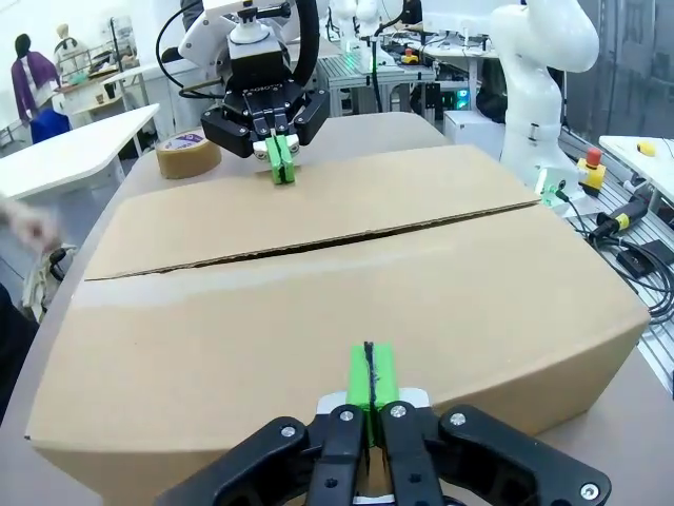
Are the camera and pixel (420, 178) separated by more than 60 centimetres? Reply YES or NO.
NO

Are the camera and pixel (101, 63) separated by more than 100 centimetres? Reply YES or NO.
YES

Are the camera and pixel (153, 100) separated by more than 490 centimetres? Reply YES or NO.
NO

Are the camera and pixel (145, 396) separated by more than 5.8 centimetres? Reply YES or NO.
YES

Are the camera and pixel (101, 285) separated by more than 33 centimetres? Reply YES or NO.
NO

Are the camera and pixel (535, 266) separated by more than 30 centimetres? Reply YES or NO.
NO

